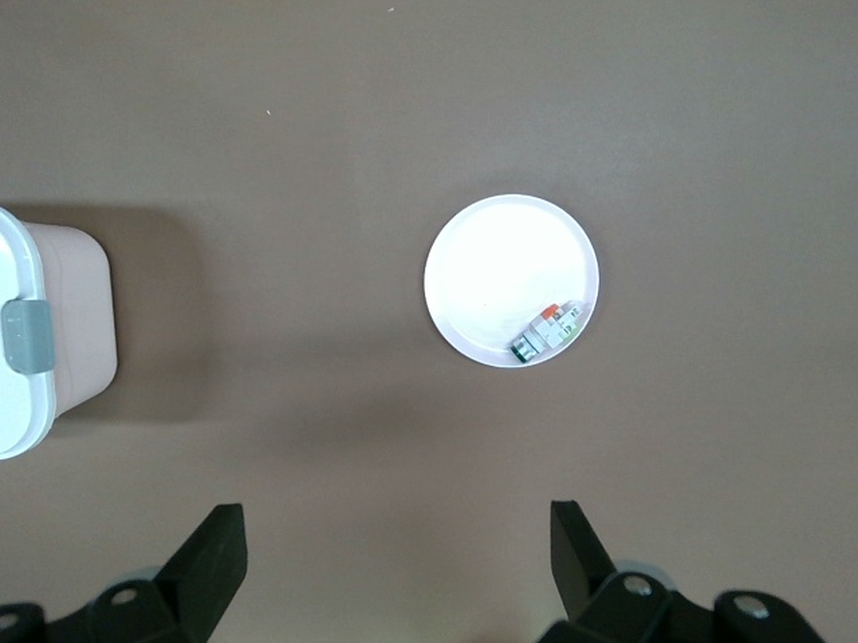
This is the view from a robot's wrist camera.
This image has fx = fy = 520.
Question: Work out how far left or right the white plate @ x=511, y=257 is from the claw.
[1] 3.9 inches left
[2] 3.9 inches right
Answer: 2

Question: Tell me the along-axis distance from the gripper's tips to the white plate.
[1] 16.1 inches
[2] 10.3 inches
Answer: 1

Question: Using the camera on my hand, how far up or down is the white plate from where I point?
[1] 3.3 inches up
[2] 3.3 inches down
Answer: 1

